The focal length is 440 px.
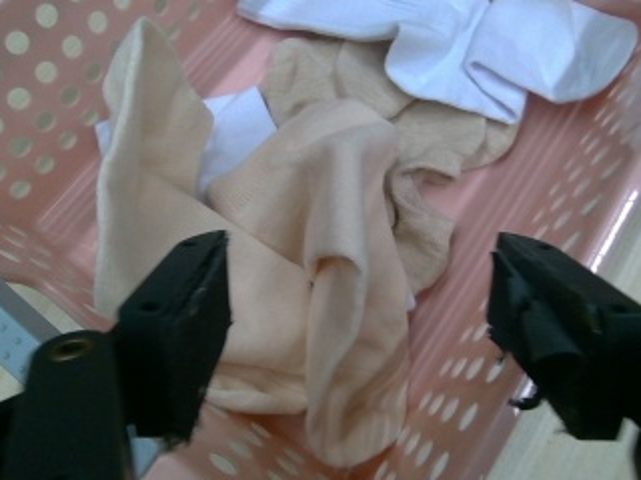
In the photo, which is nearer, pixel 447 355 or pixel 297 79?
pixel 447 355

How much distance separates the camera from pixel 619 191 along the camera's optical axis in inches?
4.77

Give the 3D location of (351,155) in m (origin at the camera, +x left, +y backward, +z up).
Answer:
(-0.010, -0.143, 0.028)

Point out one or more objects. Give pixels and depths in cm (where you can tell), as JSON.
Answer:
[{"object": "crumpled beige cloth", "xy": [301, 271]}, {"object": "white cloth", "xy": [469, 45], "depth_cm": 21.0}]

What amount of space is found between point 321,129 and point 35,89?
0.119 meters

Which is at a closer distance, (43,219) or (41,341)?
(41,341)

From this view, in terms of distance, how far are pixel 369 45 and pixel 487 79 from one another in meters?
0.059

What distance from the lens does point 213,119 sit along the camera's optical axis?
0.191 metres

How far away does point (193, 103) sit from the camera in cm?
18.3

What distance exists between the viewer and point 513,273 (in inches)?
3.49

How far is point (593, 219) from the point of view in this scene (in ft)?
0.409

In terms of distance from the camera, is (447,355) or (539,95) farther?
(539,95)

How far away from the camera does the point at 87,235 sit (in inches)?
8.22

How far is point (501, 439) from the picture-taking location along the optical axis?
0.103m

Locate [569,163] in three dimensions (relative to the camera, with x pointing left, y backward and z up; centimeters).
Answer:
(-11.0, -19.0, 3.4)

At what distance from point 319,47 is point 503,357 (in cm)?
17.3

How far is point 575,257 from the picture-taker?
11.9cm

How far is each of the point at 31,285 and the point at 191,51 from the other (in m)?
0.148
